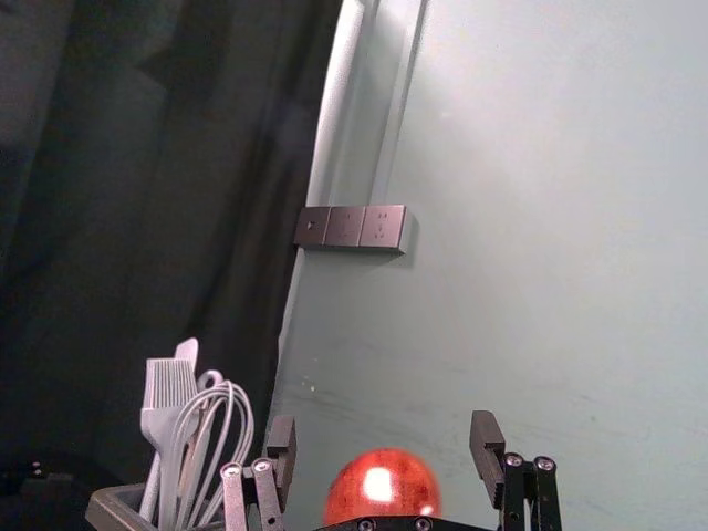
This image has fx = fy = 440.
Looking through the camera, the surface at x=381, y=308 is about 83 centimeters away.
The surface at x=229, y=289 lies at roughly 87 centimeters from the camera.
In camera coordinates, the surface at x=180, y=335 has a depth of 82 centimeters.
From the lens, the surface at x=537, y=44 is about 79 centimeters away.
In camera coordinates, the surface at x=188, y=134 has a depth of 81 centimeters.
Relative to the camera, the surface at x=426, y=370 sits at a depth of 75 centimeters.
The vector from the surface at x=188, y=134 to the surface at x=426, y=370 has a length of 61 centimeters.
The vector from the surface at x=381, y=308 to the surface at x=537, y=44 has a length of 56 centimeters.
